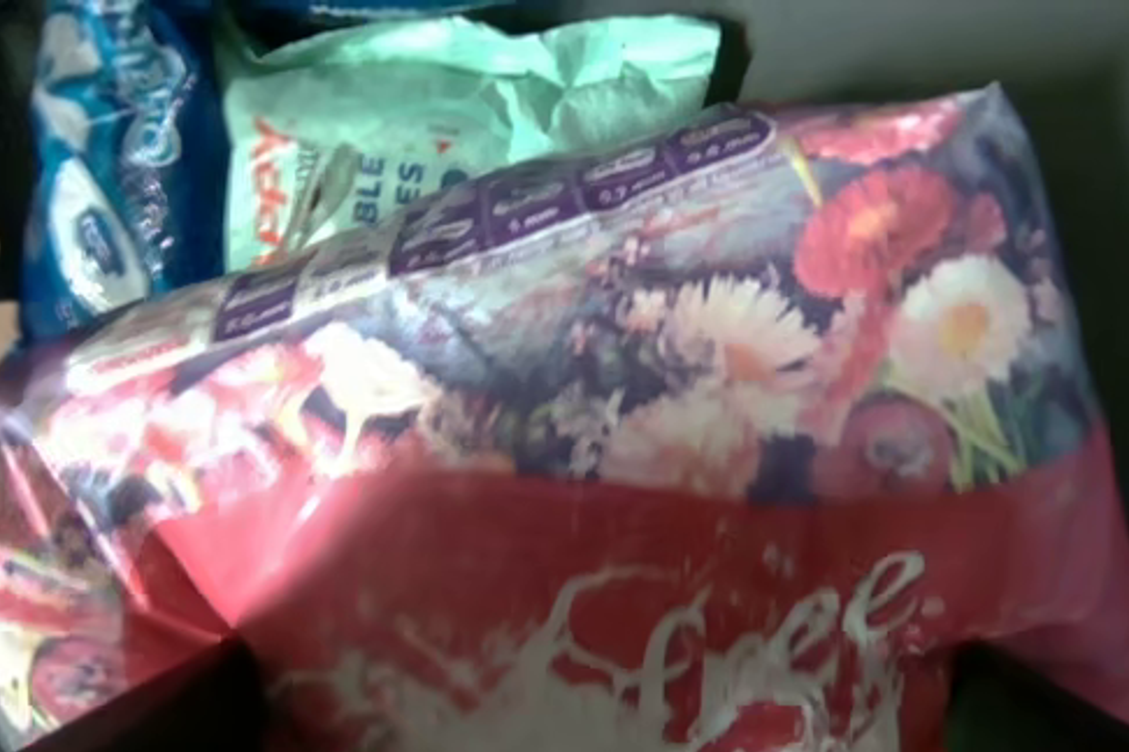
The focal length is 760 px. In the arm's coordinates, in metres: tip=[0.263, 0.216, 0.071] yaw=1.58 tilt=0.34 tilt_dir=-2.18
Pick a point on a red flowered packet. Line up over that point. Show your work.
Red flowered packet: pixel (602, 463)
Going straight down, the gripper lands at: (589, 685)
Offset right in the image ≈ 0.006 m
Offset up in the image ≈ 0.036 m
Image right, in the arm's axes = (cos(yaw), sin(yaw)) = (cos(1.58), sin(1.58)) = (-0.009, 1.000)
Image up, in the arm's axes = (-sin(yaw), cos(yaw)) = (-1.000, -0.009)
Move = offset right * image right + offset up * image up = 0.006 * (-0.009, 1.000) + 0.036 * (-1.000, -0.009) = (-0.036, 0.006) m
New position = tip + move = (0.263, 0.216) + (-0.036, 0.006) = (0.227, 0.222) m
Length of the move = sqrt((-0.036)^2 + 0.006^2) = 0.036 m
Lined up before the move (within 0.02 m)? 0.036 >= 0.02, so no
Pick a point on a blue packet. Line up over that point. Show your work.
Blue packet: pixel (121, 244)
Going straight down, the gripper lands at: (589, 685)
Offset right in the image ≈ -0.091 m
Offset up in the image ≈ 0.052 m
Image right, in the arm's axes = (cos(yaw), sin(yaw)) = (cos(1.58), sin(1.58)) = (-0.009, 1.000)
Image up, in the arm's axes = (-sin(yaw), cos(yaw)) = (-1.000, -0.009)
Move = offset right * image right + offset up * image up = -0.091 * (-0.009, 1.000) + 0.052 * (-1.000, -0.009) = (-0.051, -0.091) m
New position = tip + move = (0.263, 0.216) + (-0.051, -0.091) = (0.212, 0.125) m
Length of the move = sqrt((-0.051)^2 + (-0.091)^2) = 0.104 m
Lined up before the move (within 0.02 m)? 0.104 >= 0.02, so no
